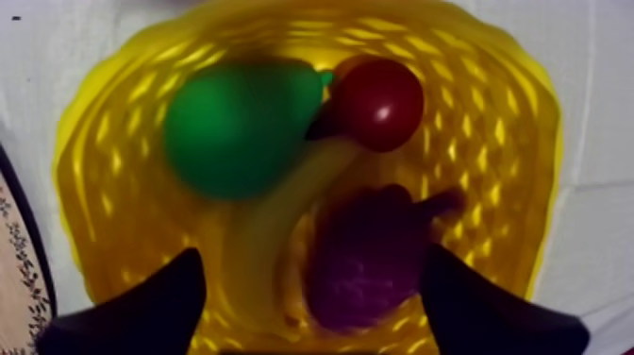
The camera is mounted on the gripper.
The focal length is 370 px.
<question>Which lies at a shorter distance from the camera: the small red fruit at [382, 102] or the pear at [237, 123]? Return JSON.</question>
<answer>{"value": "pear"}</answer>
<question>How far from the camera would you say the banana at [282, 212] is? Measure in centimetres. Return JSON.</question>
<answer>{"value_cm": 19.0}</answer>
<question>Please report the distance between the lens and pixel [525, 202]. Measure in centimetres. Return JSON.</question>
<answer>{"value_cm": 14.5}</answer>
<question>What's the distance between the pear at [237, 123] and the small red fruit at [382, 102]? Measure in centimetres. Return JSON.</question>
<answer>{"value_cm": 6.9}</answer>
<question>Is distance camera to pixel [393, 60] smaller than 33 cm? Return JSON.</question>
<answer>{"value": true}</answer>
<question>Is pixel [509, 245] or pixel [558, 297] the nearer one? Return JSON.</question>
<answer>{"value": "pixel [509, 245]"}</answer>
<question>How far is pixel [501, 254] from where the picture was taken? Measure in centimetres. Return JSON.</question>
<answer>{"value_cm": 16.5}</answer>
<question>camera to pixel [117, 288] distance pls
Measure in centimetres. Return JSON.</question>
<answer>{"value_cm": 12.5}</answer>
